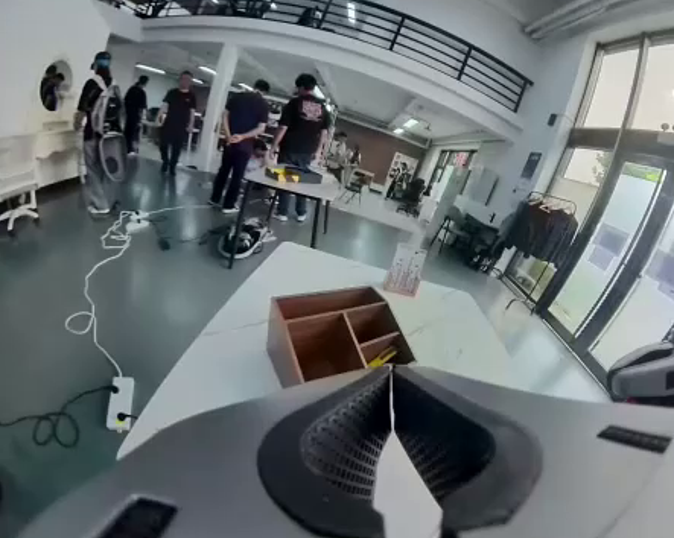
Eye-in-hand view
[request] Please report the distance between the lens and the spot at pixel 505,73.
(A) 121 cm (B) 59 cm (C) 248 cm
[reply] (C) 248 cm
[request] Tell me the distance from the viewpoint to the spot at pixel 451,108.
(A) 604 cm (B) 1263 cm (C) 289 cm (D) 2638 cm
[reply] (C) 289 cm
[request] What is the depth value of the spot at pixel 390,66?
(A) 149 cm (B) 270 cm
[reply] (B) 270 cm
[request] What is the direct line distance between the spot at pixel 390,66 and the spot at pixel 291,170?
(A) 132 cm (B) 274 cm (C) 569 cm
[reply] (B) 274 cm
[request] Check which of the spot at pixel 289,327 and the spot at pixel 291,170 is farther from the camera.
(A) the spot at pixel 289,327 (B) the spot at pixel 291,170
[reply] (B) the spot at pixel 291,170
